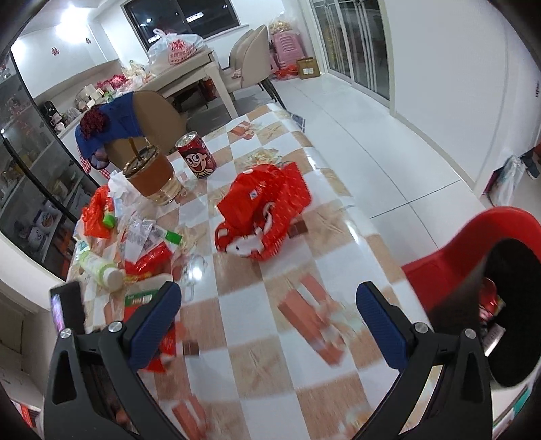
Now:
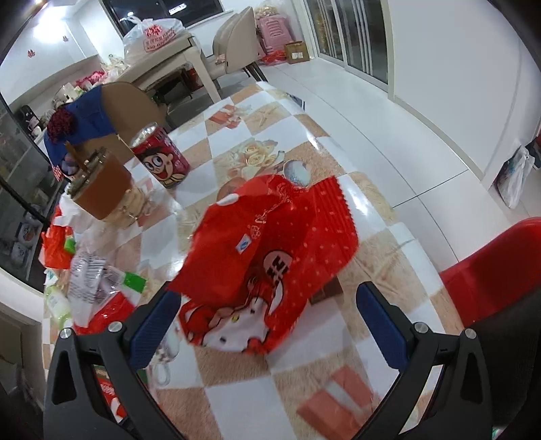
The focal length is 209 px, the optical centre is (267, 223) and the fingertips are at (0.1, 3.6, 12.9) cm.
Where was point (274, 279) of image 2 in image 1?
[267, 217]
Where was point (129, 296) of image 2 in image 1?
[169, 246]
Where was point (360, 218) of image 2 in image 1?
[322, 192]
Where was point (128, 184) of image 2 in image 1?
[171, 173]
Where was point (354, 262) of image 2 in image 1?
[316, 215]
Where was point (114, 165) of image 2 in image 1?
[163, 158]
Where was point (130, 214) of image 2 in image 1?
[169, 196]
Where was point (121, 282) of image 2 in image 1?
[164, 236]
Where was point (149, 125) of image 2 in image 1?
[190, 133]
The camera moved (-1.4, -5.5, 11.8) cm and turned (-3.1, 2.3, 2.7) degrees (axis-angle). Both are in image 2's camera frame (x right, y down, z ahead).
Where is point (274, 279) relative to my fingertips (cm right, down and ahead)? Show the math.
Same point in image 1: (267, 217)
Lens distortion: small
Without the rotation = (267, 217) rotated by (3.1, -2.3, -2.7) degrees = (258, 206)
Disparity in y = 206 - 279 = -73 px
Pixels from centre = 206 - 223 = -17 px
Depth = (focal length · move down - pixels from centre · move ahead) / disparity = (209 · (-5.5) - (-17) · 11.8) / (-73) = (-1149.5 - (-200.6)) / (-73) = -948.9 / (-73) = 13.0 cm
Right of the camera = (x - centre x) · depth / focal length = (274 - 267) · 13.0 / 209 = 0.4 cm
Down from the camera = (y - centre y) · depth / focal length = (279 - 223) · 13.0 / 209 = 3.5 cm
Offset = (right, down, depth) - fingertips = (0.4, 3.5, 13.0) - (0.1, 3.6, 12.9) = (0.3, -0.1, 0.1) cm
Would the fingertips close on that exact spot? yes
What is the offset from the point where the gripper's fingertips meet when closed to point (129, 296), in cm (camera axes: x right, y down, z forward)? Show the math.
Same point in image 1: (169, 246)
Lens distortion: too large to triangulate
Depth by eye ≈ 18.6 cm
Right of the camera ≈ -15.5 cm
Down from the camera ≈ 8.2 cm
Offset = (right, down, depth) - fingertips = (-15.5, 8.2, 18.6) - (0.1, 3.6, 12.9) = (-15.6, 4.6, 5.7) cm
Would the fingertips close on that exact spot? no
